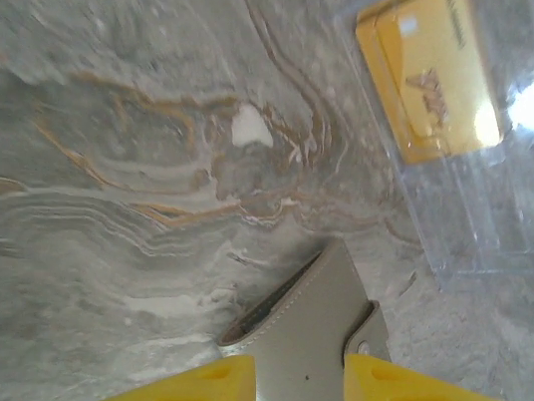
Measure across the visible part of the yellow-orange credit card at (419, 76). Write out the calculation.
Physical size: about 5.5 cm
Endpoints: (376, 87), (483, 60)
Size in the image = sqrt((483 - 376)^2 + (87 - 60)^2) = 110 px
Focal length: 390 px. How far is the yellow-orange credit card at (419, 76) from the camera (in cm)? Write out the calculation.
Distance from the camera = focal length * physical size / size in the image = 390 * 5.5 / 110 = 19.5 cm
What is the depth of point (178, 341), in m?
0.14
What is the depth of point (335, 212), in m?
0.20
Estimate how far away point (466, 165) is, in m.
0.24
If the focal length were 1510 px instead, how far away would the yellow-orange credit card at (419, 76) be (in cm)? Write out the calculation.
Distance from the camera = focal length * physical size / size in the image = 1510 * 5.5 / 110 = 75.5 cm
